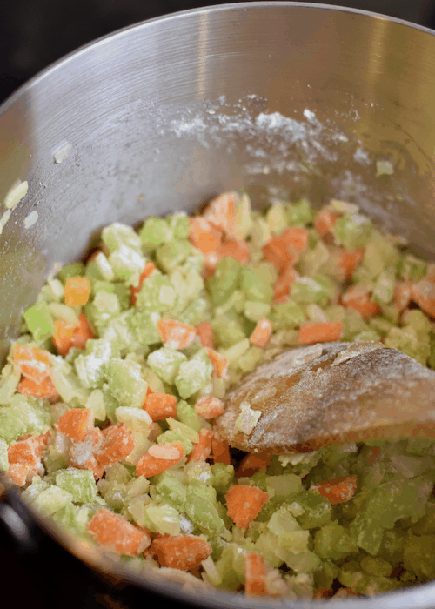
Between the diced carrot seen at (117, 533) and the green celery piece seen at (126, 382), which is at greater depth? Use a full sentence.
Comparing how far the diced carrot seen at (117, 533) and the green celery piece seen at (126, 382) are from the camera, the farther is the green celery piece.
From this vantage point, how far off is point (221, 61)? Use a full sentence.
Relative to the camera, point (221, 61) sits at a depth of 8.3 inches.
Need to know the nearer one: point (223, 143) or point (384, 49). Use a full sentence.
The nearer to the camera, of point (223, 143) and point (384, 49), is point (384, 49).
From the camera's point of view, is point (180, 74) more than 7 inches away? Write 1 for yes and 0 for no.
1
